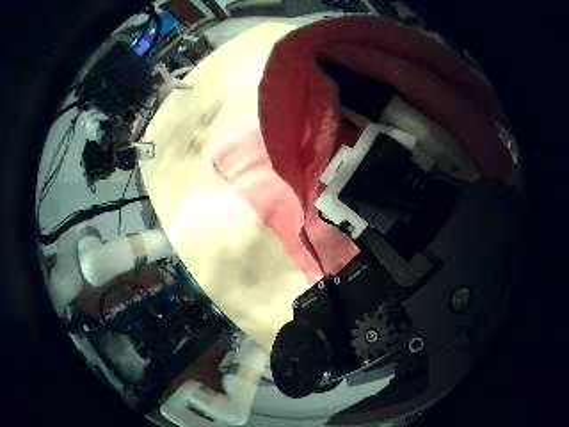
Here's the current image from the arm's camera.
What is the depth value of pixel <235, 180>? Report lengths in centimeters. 24.5 centimeters
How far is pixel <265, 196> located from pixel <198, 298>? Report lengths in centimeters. 44.1 centimeters
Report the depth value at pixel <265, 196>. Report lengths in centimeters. 23.3 centimeters
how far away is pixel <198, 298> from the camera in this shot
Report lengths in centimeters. 36.7 centimeters
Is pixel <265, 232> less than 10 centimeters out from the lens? No
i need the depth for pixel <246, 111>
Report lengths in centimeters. 23.3 centimeters
